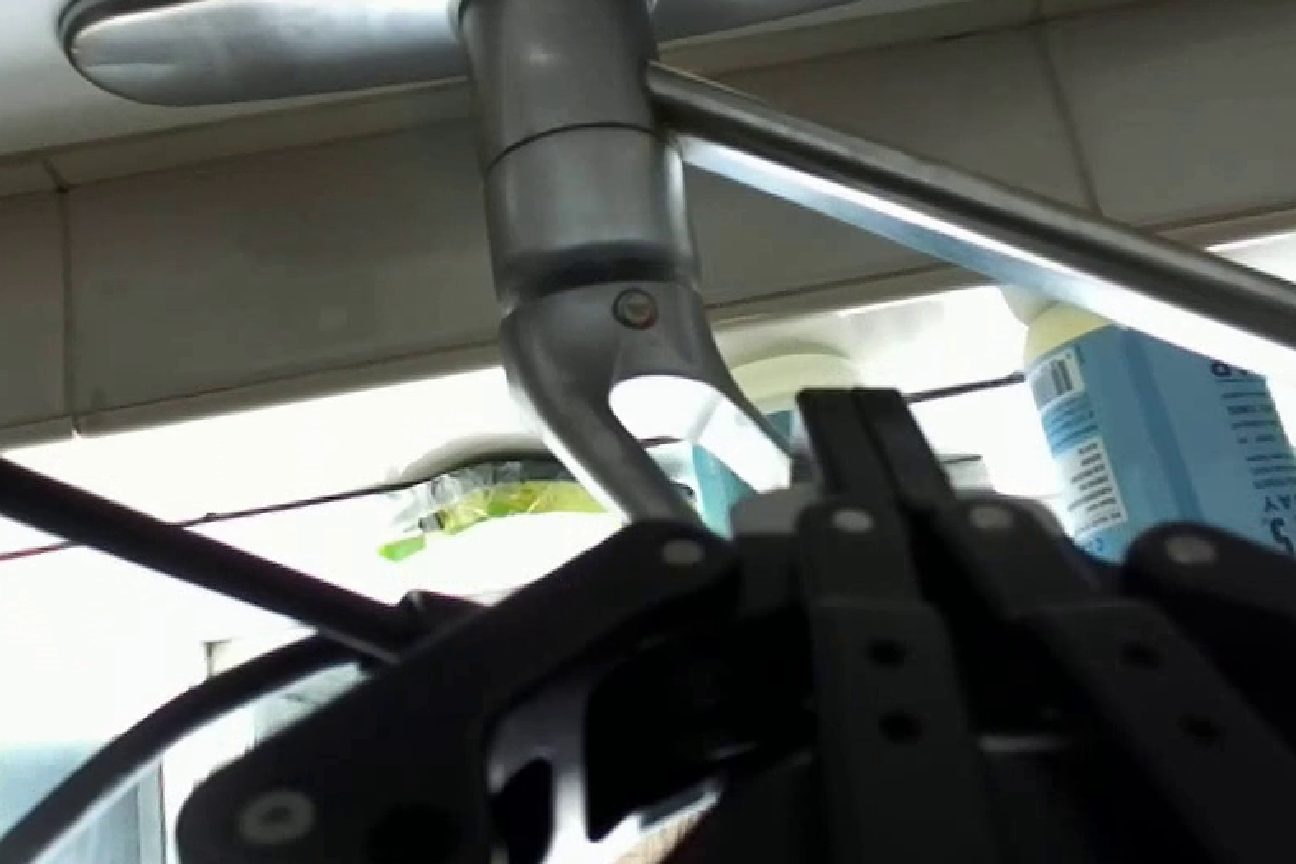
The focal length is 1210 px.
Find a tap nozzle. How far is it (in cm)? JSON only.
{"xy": [1140, 270], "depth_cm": 25.0}
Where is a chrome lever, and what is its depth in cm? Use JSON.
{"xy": [562, 353], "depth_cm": 25.8}
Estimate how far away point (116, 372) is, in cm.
35.3
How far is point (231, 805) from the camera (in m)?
0.086
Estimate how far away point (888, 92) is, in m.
0.370
